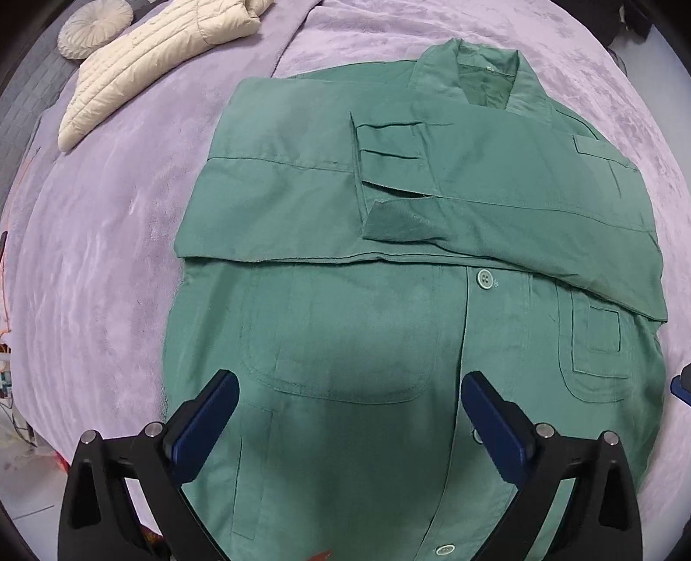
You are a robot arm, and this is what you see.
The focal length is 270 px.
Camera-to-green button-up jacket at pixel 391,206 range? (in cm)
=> ~16cm.
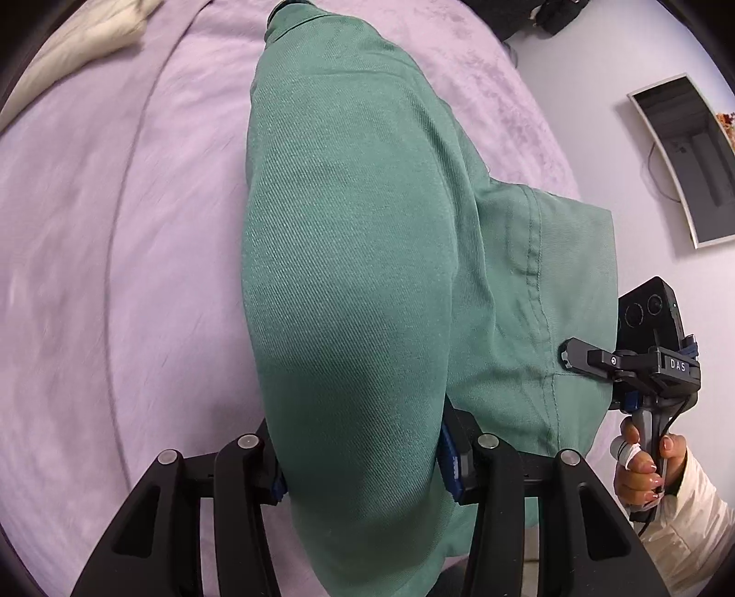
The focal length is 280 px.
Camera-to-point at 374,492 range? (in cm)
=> ~8cm.
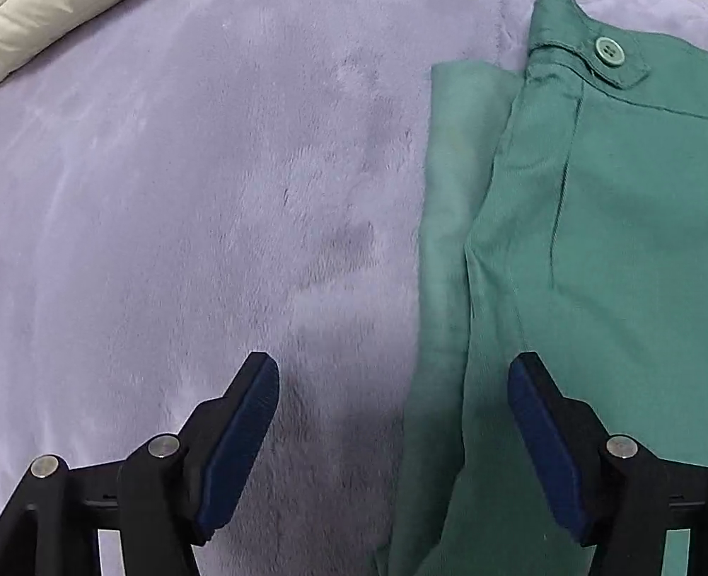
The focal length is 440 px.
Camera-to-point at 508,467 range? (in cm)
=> ~10cm.
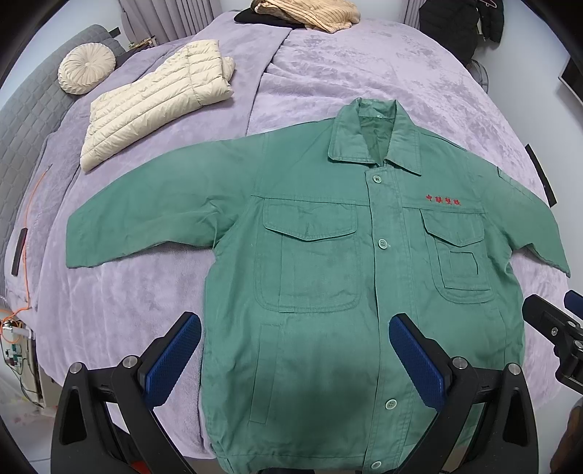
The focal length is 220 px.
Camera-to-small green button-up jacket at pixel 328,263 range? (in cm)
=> ~29cm.
